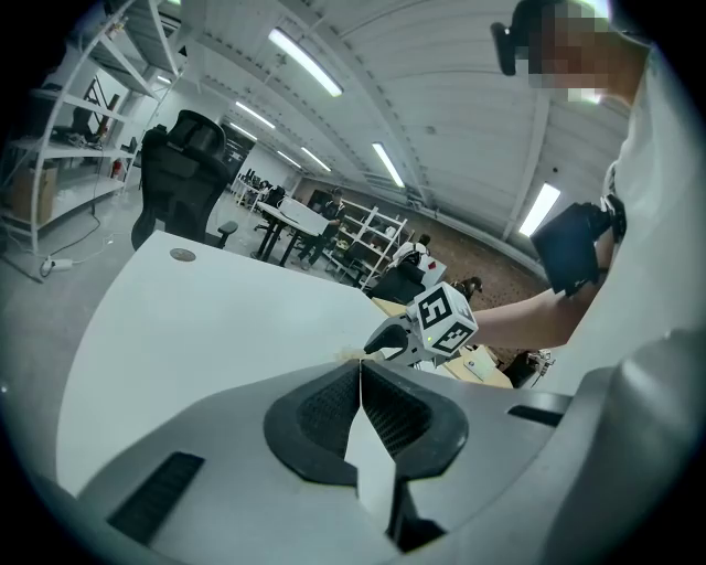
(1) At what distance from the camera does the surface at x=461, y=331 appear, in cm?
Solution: Approximately 20.5 centimetres.
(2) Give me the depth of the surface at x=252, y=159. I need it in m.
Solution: I'd say 4.289 metres.
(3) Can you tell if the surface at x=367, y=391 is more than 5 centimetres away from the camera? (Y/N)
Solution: Y
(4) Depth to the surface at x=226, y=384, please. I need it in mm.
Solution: 142 millimetres.
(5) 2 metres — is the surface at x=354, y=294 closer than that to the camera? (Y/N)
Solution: Y
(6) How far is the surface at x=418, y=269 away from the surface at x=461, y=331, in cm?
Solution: Just about 172.7 centimetres.
